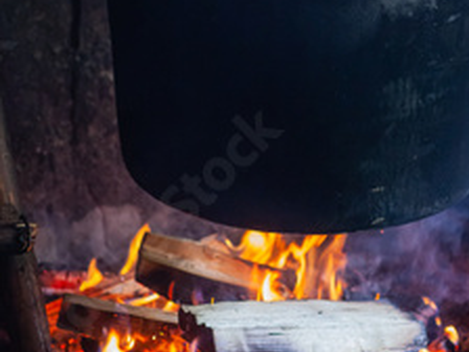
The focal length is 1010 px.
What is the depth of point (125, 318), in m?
3.189
